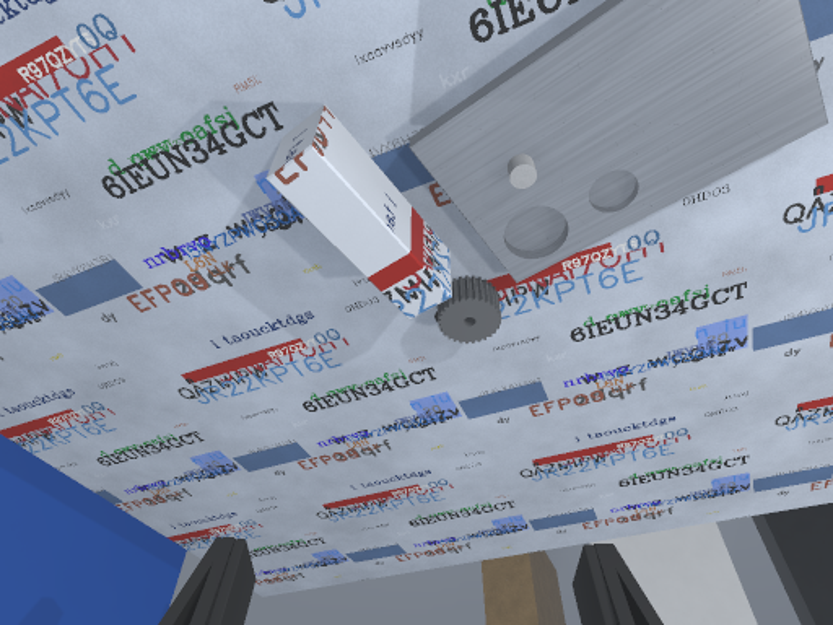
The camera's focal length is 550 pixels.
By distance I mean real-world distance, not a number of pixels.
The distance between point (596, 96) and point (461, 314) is 0.106 m.
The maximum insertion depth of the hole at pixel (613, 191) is 0.004 m.
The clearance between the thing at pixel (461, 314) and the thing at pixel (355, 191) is 0.015 m.
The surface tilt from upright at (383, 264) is 90°.
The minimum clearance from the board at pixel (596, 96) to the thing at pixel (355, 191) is 0.017 m.
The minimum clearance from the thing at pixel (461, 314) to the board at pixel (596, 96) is 0.012 m.
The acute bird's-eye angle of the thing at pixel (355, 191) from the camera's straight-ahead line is 37°.
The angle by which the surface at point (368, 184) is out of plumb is 0°.
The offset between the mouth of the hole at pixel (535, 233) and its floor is 0.006 m.
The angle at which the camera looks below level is 47°.
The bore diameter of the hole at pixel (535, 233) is 0.027 m.
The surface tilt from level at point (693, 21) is 0°.
